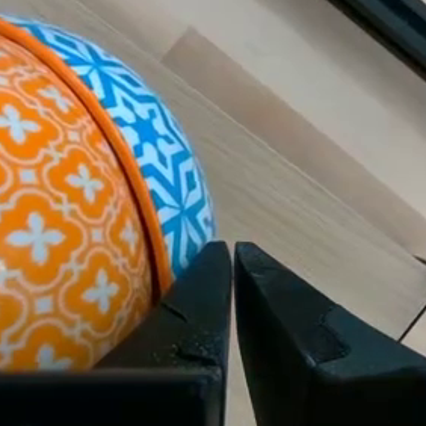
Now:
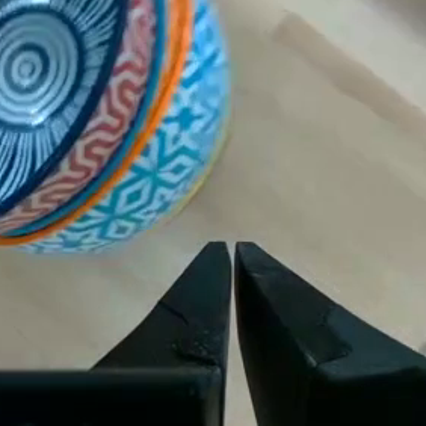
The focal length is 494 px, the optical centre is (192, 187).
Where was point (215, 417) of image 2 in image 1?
on the gripper
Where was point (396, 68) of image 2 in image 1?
[305, 92]
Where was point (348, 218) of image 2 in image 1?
hidden
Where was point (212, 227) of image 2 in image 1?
hidden
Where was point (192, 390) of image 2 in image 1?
on the gripper
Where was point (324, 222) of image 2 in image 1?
hidden
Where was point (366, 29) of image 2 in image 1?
[272, 47]
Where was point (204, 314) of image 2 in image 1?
on the gripper
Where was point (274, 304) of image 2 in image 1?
on the gripper
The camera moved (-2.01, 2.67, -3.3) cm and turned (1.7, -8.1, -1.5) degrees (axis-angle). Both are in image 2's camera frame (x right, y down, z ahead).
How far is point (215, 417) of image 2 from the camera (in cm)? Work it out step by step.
Match in image 1: it moves with the camera, so can't triangulate
Depth by eye: about 3.6 cm
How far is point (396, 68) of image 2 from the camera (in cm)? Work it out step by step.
Match in image 1: (305, 92)
Lens distortion: small
With the camera's turn undone = (305, 92) rotated by (-1.7, 8.1, 1.5) degrees = (383, 107)
Disparity in y = 107 - 68 = 39 px
Pixels from centre = 107 - 187 = -80 px
Depth = (focal length * move down - pixels from centre * move ahead) / disparity = (494 * 2.67 - (-80) * (-3.3)) / 39 = (1318.98 - 264) / 39 = 1054.98 / 39 = 27.1 cm
